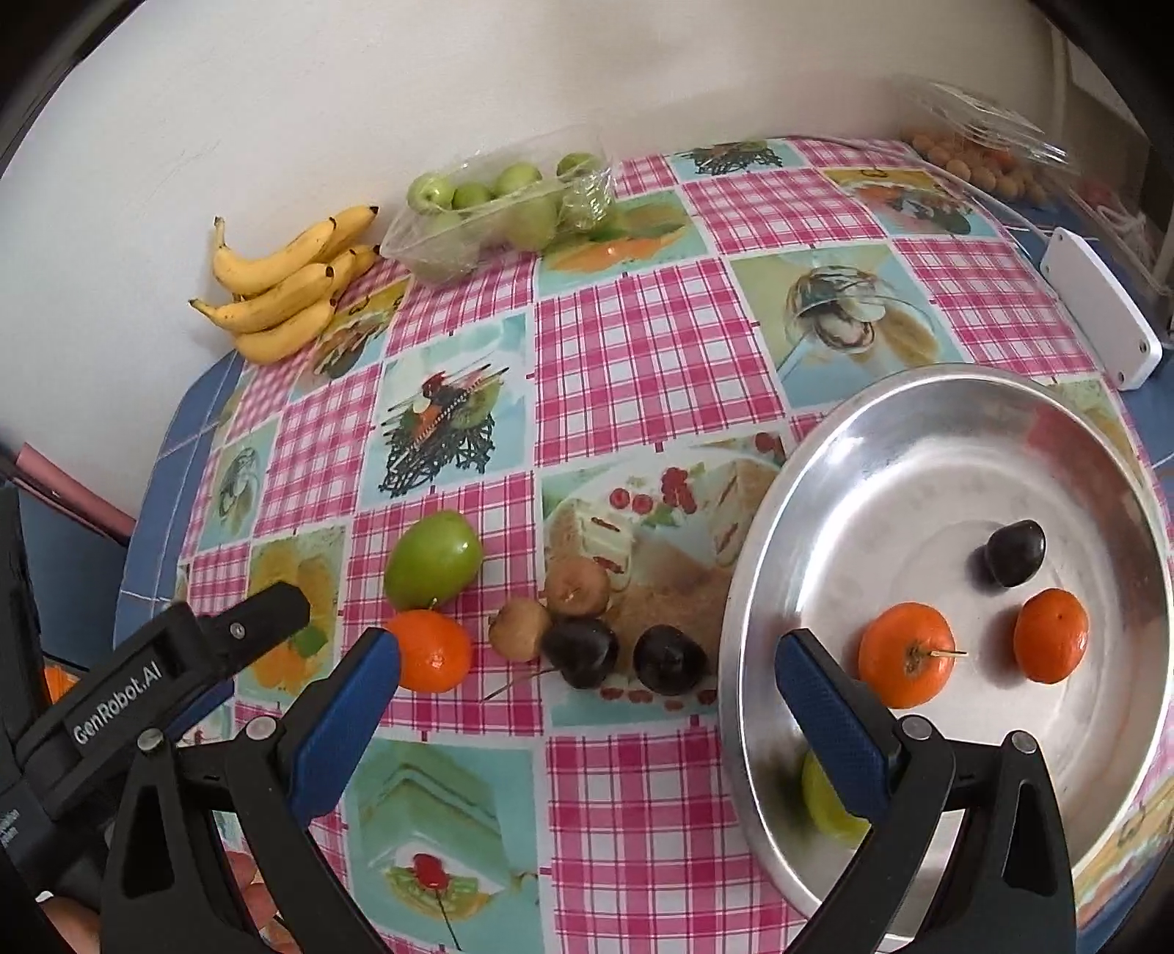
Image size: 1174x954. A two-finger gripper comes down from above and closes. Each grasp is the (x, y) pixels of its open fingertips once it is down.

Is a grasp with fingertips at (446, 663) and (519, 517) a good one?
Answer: No

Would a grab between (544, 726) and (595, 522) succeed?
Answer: Yes

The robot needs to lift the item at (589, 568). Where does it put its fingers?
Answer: [[532, 696], [605, 541]]

